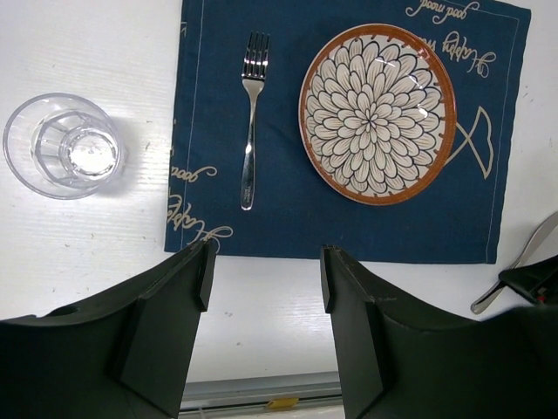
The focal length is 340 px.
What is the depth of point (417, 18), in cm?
43.4
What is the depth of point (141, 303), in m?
0.083
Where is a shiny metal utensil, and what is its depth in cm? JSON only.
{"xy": [549, 224], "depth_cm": 53.1}
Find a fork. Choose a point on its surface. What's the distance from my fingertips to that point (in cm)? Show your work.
Where the fingertips would meet: pixel (265, 250), depth ~ 14.9 cm
Fork: pixel (255, 69), depth ~ 38.6 cm
Forward = object depth - fingertip depth = 38.6 - 14.9 = 23.7 cm
Right of the fingertips ~ -2.1 cm
Down from the fingertips ~ -17.8 cm
Straight-line distance = sqrt(forward**2 + right**2 + down**2) = sqrt(23.7**2 + (-2.1)**2 + (-17.8)**2) = 29.7 cm
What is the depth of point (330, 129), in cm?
41.1
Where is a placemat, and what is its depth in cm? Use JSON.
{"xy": [448, 224], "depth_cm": 47.6}
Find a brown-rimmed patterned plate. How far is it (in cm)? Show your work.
Pixel: (377, 105)
Opposite edges: (377, 24), (377, 204)
Span in pixels = 204 - 24 = 180 px
True span ~ 20.7 cm
Depth = focal length * true span / span in pixels = 340 * 20.7 / 180 = 39.1 cm
